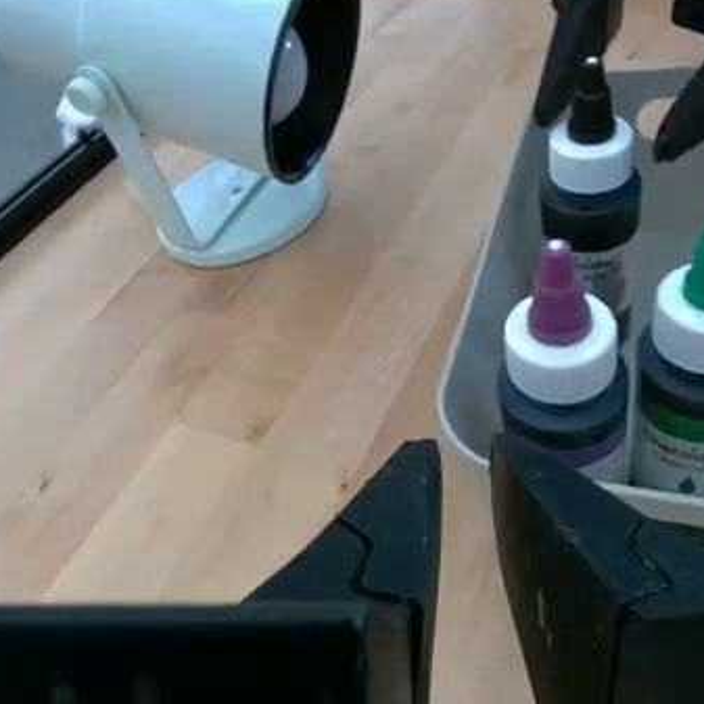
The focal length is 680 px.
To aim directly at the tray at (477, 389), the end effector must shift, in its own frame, down.
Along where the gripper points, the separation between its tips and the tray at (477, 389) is 8.8 centimetres.
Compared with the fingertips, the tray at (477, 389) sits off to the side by 1.4 centimetres right.
